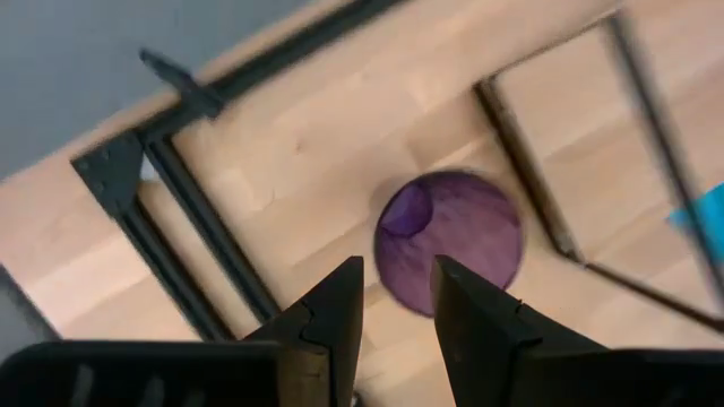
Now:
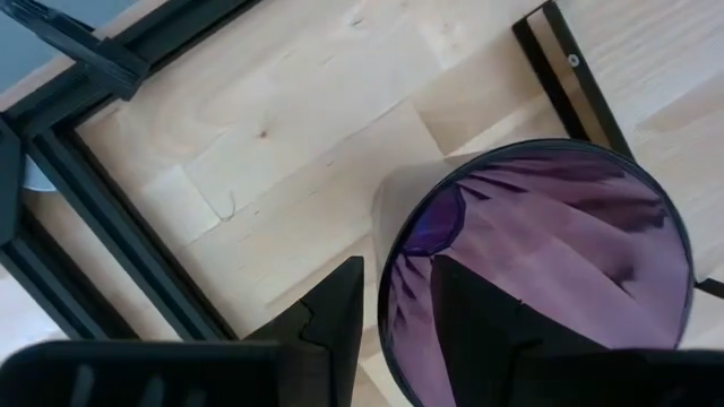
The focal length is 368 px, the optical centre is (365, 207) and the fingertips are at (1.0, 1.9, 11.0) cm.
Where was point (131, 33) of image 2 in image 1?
[217, 77]
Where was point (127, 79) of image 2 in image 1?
[213, 107]
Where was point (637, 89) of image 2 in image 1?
[546, 134]
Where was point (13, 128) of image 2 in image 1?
[138, 137]
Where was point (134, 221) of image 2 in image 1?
[207, 202]
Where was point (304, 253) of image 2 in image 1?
[321, 232]
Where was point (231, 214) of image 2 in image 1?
[271, 201]
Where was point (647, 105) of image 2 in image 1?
[552, 145]
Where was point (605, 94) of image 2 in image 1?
[525, 136]
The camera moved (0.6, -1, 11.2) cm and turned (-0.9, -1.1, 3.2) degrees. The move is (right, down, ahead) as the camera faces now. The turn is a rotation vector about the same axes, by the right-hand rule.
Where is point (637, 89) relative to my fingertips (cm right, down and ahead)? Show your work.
In image 1: (546, 134)
Lens distortion: small
With the camera's turn undone = (546, 134) rotated by (0.9, 1.1, -3.2) degrees = (551, 117)
Parallax in x = 551 - 637 = -86 px
Pixels from centre = 551 - 365 = 186 px
Depth = (focal length * move right - pixels from centre * move ahead) / parallax = (368 * 0.6 - 186 * 11.2) / (-86) = (220.8 - 2083.2) / (-86) = -1862.4 / (-86) = 21.7 cm
Right of the camera ~ 16.3 cm
Down from the camera ~ -7.0 cm
Offset = (right, down, depth) - fingertips = (16.3, -7.0, 21.7) - (1.0, 1.9, 11.0) = (15.3, -8.9, 10.7) cm
Would the fingertips close on that exact spot? no
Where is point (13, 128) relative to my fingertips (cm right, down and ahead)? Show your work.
In image 1: (138, 137)
Lens distortion: small
With the camera's turn undone = (138, 137) rotated by (0.9, 1.1, -3.2) degrees = (143, 144)
Parallax in x = 143 - 13 = 130 px
Pixels from centre = 143 - 365 = -222 px
Depth = (focal length * move right - pixels from centre * move ahead) / parallax = (368 * 0.6 - (-222) * 11.2) / 130 = (220.8 - (-2486.4)) / 130 = 2707.2 / 130 = 20.8 cm
Right of the camera ~ -20.2 cm
Down from the camera ~ -4.5 cm
Offset = (right, down, depth) - fingertips = (-20.2, -4.5, 20.8) - (1.0, 1.9, 11.0) = (-21.2, -6.4, 9.8) cm
Would the fingertips close on that exact spot? no
